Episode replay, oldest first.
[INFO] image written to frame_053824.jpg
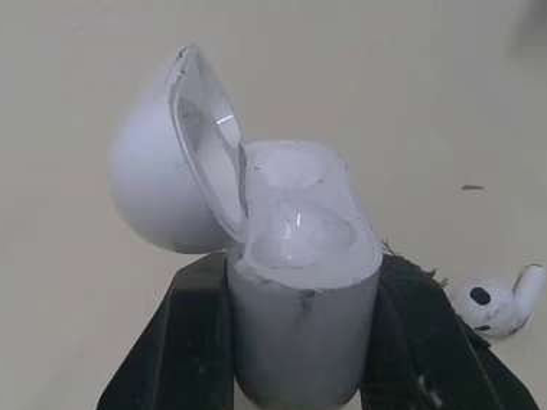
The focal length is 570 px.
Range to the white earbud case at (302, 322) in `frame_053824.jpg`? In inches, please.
2.8 inches
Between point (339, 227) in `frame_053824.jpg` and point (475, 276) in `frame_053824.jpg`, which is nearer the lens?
Point (339, 227) in `frame_053824.jpg`
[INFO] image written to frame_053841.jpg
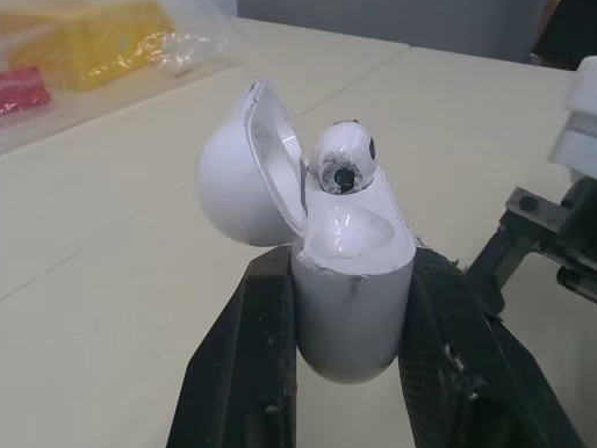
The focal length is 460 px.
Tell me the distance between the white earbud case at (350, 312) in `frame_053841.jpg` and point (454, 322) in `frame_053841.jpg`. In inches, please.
0.6 inches
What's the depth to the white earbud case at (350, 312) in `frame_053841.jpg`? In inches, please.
2.8 inches
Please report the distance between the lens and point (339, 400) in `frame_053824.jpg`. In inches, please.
3.1 inches
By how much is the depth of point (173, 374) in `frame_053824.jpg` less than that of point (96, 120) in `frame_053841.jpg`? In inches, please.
13.2 inches
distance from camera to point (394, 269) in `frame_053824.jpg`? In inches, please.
3.1 inches
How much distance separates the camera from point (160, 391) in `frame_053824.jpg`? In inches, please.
2.4 inches
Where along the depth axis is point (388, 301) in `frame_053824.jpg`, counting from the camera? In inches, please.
2.9 inches
